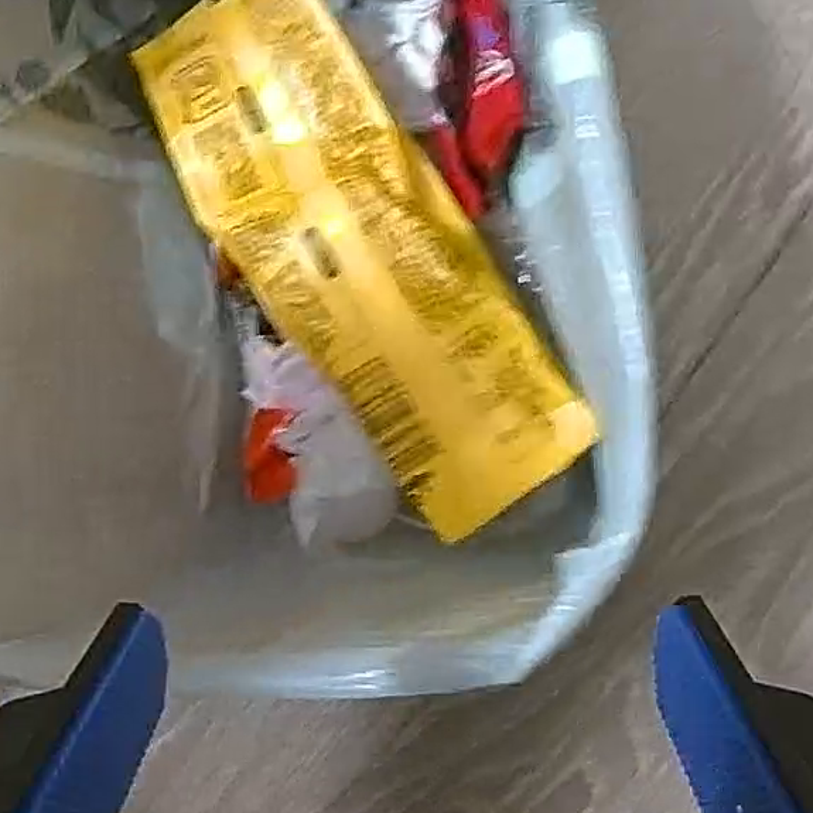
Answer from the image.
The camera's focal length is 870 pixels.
Shove the red wrapper at [484, 61] away from the yellow wrapper at [349, 245]: does it go right or left in this picture?
Answer: Right
Which way, left or right, would the yellow wrapper at [349, 245] travel in the picture if someone kicked it straight at the red wrapper at [484, 61]?
Answer: Right
Once the picture is rotated 180 degrees, which would have the smaller top-origin y pixel value, the red wrapper at [484, 61] or the yellow wrapper at [349, 245]?
Answer: The yellow wrapper
